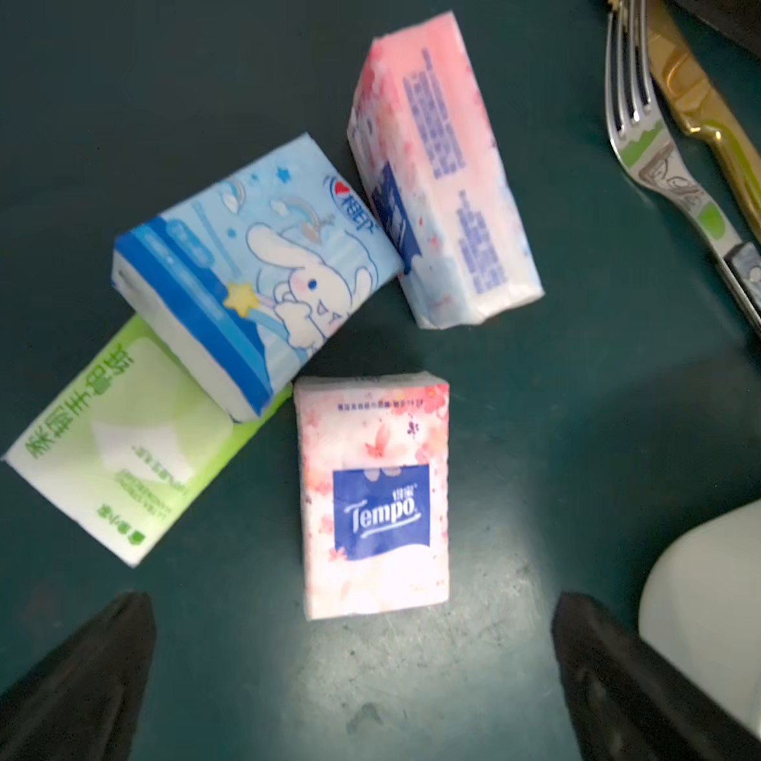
Panning a tight window horizontally from the green pack located at (124, 441) toward the light blue bunny pack located at (259, 280): is that a pan to the right or left?
Right.
A tight bounding box around the green pack located at (124, 441) must grow to also include the pink Tempo pack located at (371, 496). Which side edge has to be pushed outward, the right or left one?
Right.
If the picture were flipped upside down, would the light blue bunny pack located at (259, 280) be above the pink Tempo pack located at (371, 496)?
No.
In a top-to-bottom list of what's in the photo, would the light blue bunny pack located at (259, 280) be placed ahead of the pink Tempo pack located at (371, 496)?
Yes.
After exchanging the two side halves of this picture, would the right half contain the light blue bunny pack located at (259, 280)?
Yes.
